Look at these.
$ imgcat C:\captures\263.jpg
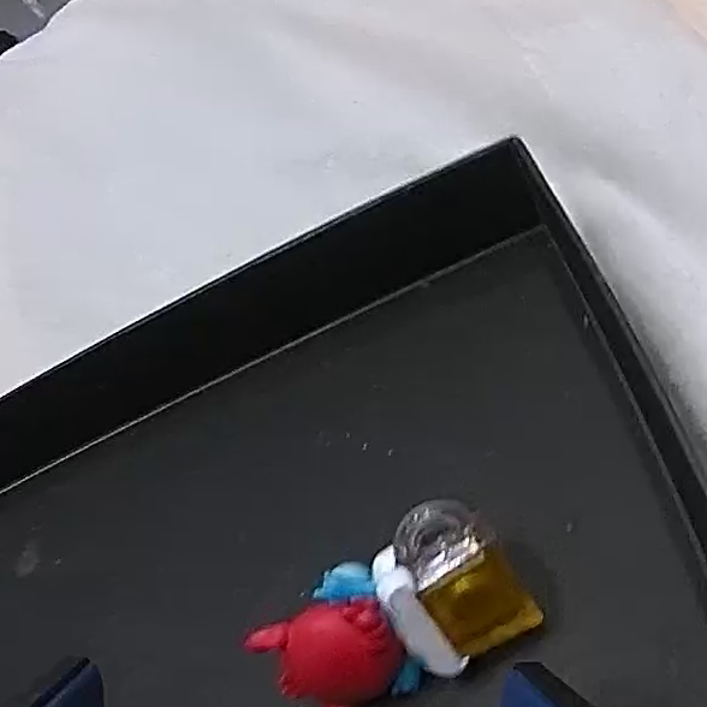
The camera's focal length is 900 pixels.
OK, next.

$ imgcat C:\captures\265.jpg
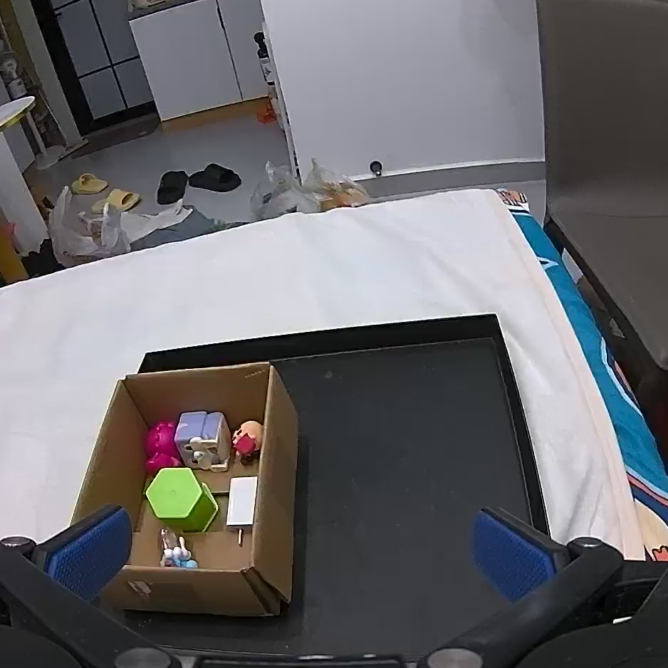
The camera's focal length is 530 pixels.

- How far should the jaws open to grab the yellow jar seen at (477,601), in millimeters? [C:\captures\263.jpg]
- 19 mm or so.
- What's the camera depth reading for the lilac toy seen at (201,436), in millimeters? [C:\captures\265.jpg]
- About 470 mm from the camera.
